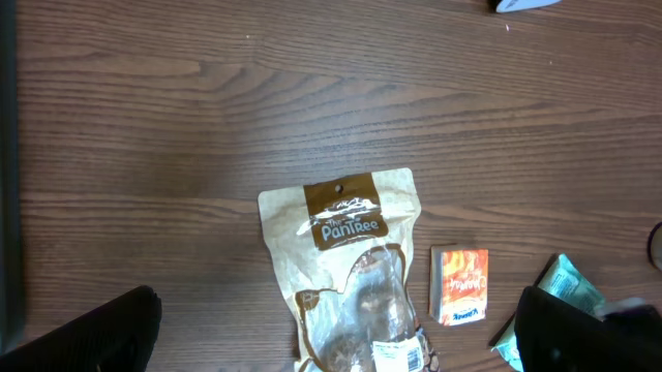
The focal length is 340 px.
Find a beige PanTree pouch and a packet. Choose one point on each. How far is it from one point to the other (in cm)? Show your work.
Beige PanTree pouch: pixel (336, 222), depth ≈ 30.7 cm
Packet: pixel (458, 267), depth ≈ 33.2 cm
Offset in the image plane ≈ 13.0 cm
Depth offset = 33.2 − 30.7 = 2.5 cm
Straight-line distance = √(offset in the image plane² + depth offset²) = √(13.0² + 2.5²) = 13.2 cm
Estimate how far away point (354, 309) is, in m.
0.324
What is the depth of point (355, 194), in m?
0.318
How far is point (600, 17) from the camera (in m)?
0.380
